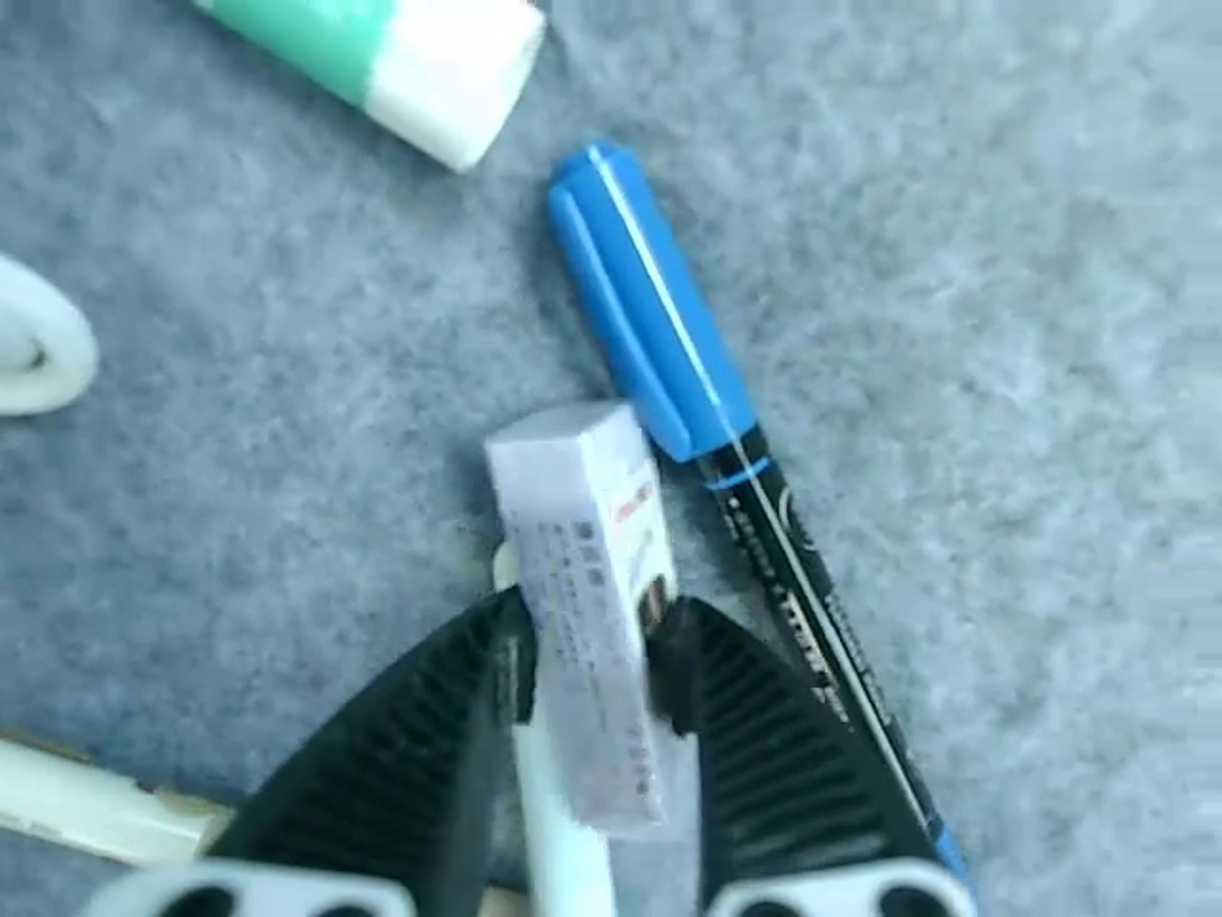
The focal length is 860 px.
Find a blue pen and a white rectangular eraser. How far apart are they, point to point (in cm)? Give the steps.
Blue pen: pixel (642, 304), depth ≈ 10.5 cm
White rectangular eraser: pixel (575, 472), depth ≈ 10.1 cm
Offset in the image plane ≈ 2.2 cm
Depth offset = 10.5 - 10.1 = 0.4 cm
Total distance = sqrt(offset in the image plane^2 + depth offset^2) = sqrt(2.2^2 + 0.4^2) = 2.2 cm
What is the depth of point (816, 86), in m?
0.108
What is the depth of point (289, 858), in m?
0.077
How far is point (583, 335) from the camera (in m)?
0.116
